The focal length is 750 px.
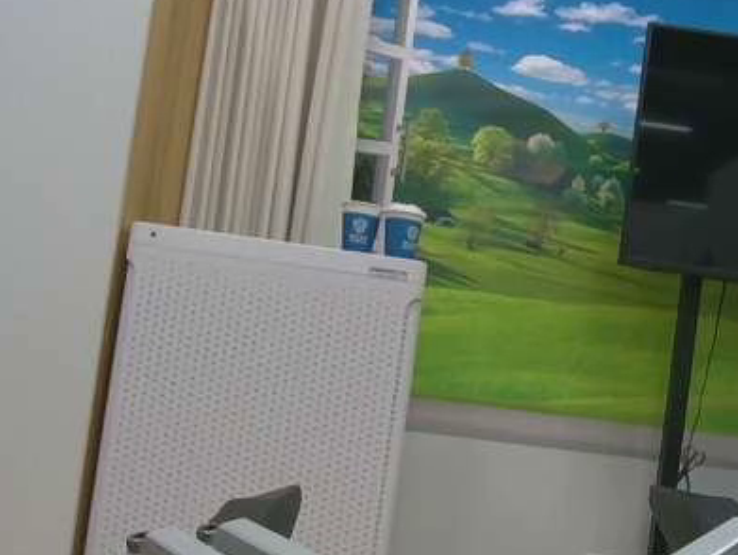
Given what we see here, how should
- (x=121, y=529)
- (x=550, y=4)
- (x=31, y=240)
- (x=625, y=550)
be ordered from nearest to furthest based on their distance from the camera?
(x=121, y=529) < (x=31, y=240) < (x=625, y=550) < (x=550, y=4)

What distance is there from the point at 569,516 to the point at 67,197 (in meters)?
1.35

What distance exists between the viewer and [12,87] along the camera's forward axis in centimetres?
144.8

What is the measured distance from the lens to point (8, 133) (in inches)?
56.71

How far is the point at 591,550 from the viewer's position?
1.80 m

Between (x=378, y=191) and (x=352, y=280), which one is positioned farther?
(x=378, y=191)

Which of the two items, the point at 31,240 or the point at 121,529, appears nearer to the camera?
the point at 121,529

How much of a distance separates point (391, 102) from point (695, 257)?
842 millimetres

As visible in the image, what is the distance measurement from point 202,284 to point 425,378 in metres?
0.67

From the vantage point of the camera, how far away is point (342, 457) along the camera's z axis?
136.9 centimetres

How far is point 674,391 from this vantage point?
1715mm

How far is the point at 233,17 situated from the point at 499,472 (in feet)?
4.18

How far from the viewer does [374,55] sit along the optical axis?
1.95 metres

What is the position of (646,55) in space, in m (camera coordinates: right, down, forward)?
(0.627, -0.499, 1.657)

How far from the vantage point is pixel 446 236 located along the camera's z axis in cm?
189.5

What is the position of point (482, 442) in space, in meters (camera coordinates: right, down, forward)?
(0.288, 0.419, 1.842)

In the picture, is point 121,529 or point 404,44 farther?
point 404,44

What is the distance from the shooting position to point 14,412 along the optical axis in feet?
4.57

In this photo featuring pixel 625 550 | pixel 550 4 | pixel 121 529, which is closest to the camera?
pixel 121 529

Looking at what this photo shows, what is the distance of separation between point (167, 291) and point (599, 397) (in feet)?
3.55

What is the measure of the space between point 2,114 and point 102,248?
305 mm

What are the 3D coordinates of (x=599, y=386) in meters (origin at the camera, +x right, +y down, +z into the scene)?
(0.589, 0.278, 1.841)

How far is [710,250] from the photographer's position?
161.8 cm
